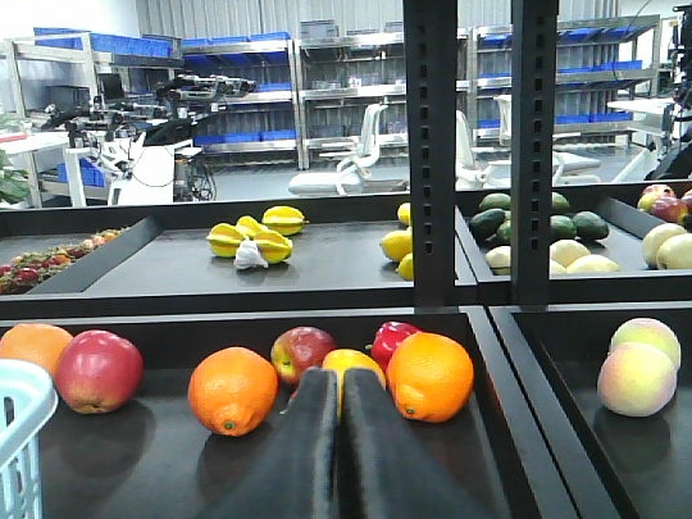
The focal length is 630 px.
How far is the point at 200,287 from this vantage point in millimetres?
1162

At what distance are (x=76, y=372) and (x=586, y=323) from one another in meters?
0.605

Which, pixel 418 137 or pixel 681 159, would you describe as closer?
pixel 418 137

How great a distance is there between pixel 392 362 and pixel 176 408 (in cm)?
26.9

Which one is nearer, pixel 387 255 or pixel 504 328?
pixel 504 328

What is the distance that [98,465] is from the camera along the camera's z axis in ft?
2.122

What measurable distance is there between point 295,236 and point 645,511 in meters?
1.072

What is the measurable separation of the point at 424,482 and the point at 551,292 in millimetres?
855

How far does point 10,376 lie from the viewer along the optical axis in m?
0.471

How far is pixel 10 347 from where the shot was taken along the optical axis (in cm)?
76.2

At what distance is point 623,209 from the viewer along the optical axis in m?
1.422

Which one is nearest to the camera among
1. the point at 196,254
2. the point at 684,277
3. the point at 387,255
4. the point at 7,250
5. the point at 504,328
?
the point at 504,328

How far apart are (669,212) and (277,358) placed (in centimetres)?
95.0

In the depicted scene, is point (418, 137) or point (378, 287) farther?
point (378, 287)

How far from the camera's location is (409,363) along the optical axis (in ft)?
2.177

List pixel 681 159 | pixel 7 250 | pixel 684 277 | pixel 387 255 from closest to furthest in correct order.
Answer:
pixel 684 277, pixel 387 255, pixel 7 250, pixel 681 159

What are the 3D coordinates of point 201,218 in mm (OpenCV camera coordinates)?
(-368, -105, 1621)

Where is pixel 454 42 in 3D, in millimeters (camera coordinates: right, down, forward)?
(127, -254, 746)

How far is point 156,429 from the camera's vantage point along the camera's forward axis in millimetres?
708

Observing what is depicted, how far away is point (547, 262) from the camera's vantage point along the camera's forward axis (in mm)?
801

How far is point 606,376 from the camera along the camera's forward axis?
666 mm

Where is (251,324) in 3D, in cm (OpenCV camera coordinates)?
(-12.3, 8.6, 83.1)

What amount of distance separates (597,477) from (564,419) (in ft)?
0.259
